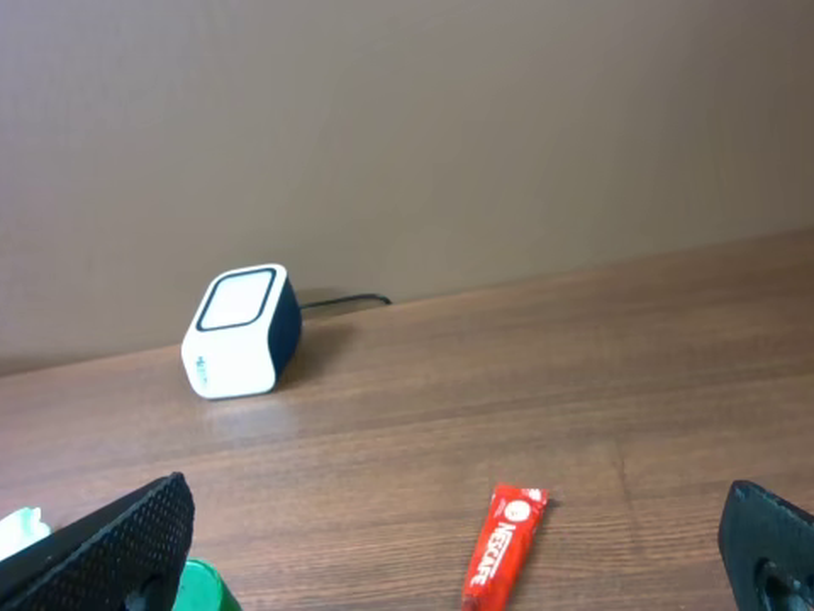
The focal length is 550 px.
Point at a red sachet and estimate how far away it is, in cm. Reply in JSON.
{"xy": [519, 503], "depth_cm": 32.7}
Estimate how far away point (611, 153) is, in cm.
57.0
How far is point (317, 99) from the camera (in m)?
0.554
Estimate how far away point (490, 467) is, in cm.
37.0
